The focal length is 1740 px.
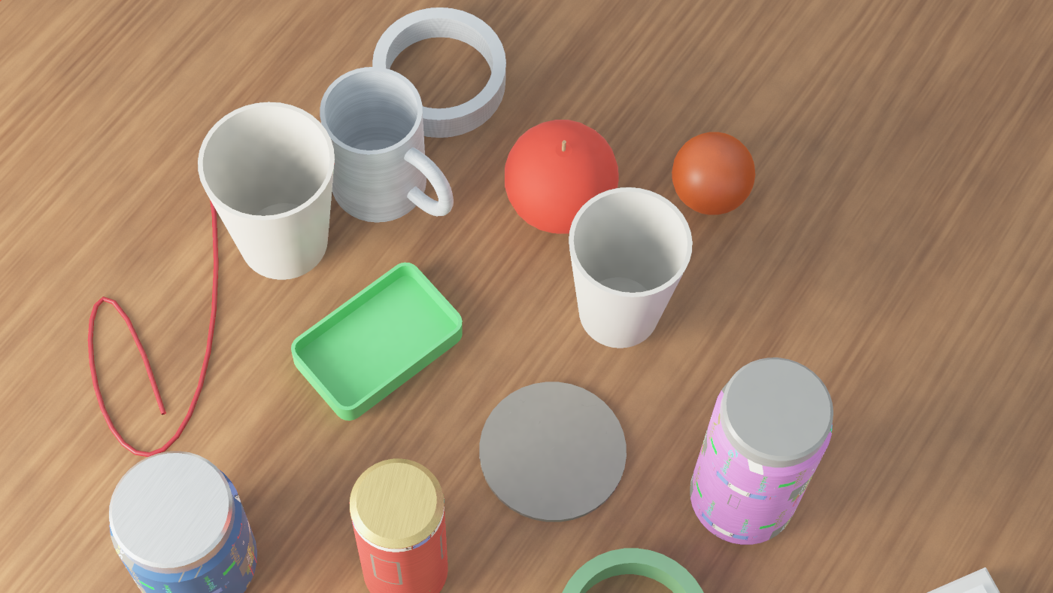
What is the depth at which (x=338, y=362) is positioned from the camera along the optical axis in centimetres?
115.1

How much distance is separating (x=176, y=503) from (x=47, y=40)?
42.5cm

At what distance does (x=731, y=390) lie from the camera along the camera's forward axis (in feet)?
3.238

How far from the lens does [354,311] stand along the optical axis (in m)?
1.167

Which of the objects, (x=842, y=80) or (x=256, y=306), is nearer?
(x=256, y=306)

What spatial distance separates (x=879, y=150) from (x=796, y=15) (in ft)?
0.411

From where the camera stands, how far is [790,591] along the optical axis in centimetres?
109.4

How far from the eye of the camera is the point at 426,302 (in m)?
1.172

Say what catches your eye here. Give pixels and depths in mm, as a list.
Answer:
- coaster (552, 451): 1126 mm
- jar (182, 527): 995 mm

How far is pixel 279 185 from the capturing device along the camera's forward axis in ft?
3.883

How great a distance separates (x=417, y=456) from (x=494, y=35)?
12.39 inches

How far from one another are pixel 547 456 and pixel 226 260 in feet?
0.855

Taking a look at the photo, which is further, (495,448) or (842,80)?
(842,80)

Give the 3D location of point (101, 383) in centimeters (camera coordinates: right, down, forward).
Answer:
(-28.0, 5.7, 114.4)

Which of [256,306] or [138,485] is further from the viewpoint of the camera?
[256,306]

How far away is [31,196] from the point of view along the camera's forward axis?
120.3cm

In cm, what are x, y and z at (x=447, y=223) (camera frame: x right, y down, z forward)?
(-5.5, -5.1, 120.2)

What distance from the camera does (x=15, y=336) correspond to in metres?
1.157
